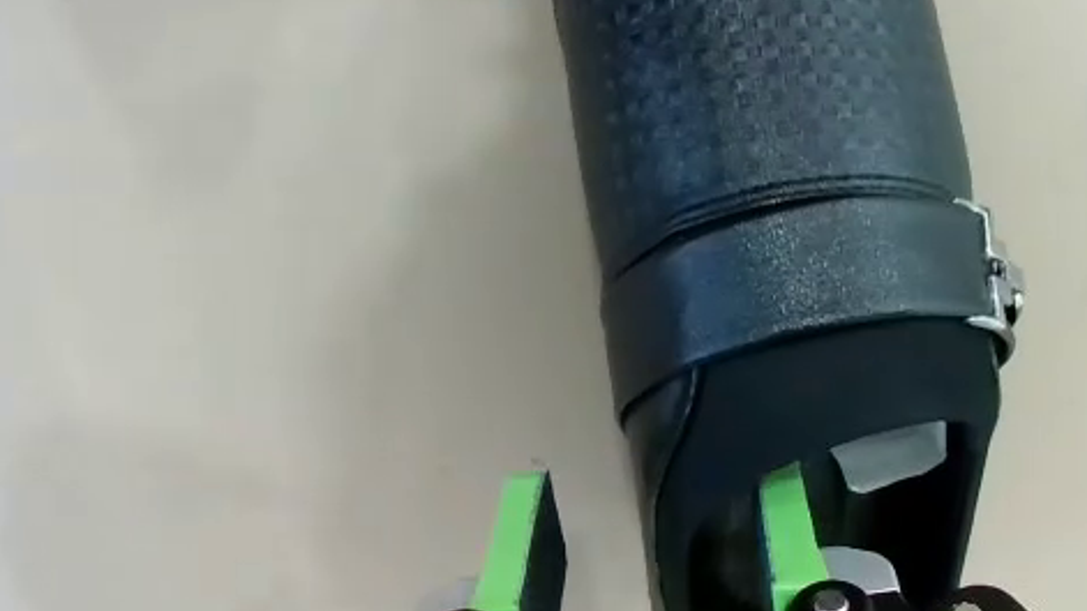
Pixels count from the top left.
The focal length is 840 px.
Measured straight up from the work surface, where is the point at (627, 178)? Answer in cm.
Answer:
It's 6.8 centimeters up.
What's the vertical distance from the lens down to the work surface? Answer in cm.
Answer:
It's 20.7 centimeters up.
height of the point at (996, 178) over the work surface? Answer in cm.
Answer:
Its height is 0.0 centimeters.
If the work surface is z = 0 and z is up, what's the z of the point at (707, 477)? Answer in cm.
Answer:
It's 9.6 centimeters up.
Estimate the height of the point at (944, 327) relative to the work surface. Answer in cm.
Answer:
It's 9.2 centimeters up.
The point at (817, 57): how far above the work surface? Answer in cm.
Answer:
It's 7.3 centimeters up.
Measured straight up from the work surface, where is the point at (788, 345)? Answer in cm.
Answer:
It's 9.3 centimeters up.
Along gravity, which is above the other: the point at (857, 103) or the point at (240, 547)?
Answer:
It's the point at (857, 103).
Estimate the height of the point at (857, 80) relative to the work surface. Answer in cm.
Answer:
It's 7.4 centimeters up.
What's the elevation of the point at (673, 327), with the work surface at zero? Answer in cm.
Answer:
Its height is 8.4 centimeters.
